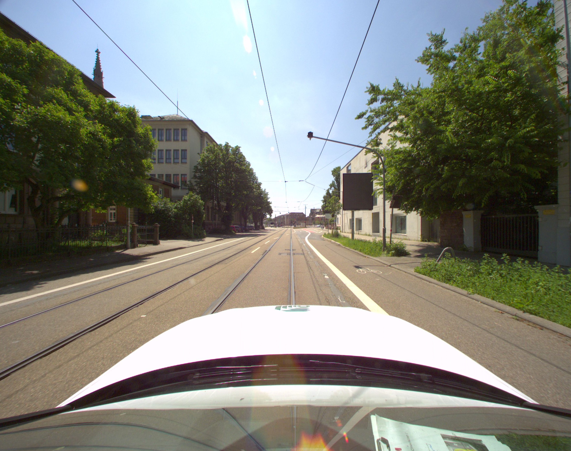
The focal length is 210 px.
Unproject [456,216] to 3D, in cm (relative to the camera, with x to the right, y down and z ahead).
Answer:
(907, -41, 1160)

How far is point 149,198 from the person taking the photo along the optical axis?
12.6 meters

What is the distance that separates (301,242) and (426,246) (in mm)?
9345

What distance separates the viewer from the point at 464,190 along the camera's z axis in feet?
30.0

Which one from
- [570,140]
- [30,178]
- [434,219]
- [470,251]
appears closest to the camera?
[570,140]

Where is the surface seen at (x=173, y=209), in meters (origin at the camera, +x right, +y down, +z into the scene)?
(-13.96, -1.68, 25.70)

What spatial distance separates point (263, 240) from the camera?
2263 centimetres

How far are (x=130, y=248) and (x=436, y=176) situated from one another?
18.4 meters

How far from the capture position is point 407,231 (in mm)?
19531

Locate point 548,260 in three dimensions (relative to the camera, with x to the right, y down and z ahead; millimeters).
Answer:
(9087, 1250, 7503)

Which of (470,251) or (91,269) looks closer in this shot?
(91,269)

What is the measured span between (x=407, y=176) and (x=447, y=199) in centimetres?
245

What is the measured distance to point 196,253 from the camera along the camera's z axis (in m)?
12.6

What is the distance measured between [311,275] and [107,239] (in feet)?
51.9

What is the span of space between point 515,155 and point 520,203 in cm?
550

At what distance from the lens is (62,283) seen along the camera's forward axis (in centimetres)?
630

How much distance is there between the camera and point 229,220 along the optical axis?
3726cm

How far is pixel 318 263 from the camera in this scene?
848 cm

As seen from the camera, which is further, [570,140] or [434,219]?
[434,219]

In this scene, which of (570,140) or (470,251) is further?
(470,251)

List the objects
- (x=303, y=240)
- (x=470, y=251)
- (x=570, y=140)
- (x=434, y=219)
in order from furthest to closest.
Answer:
1. (x=303, y=240)
2. (x=434, y=219)
3. (x=470, y=251)
4. (x=570, y=140)

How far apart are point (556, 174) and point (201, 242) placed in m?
22.9

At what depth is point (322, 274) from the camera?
6596mm
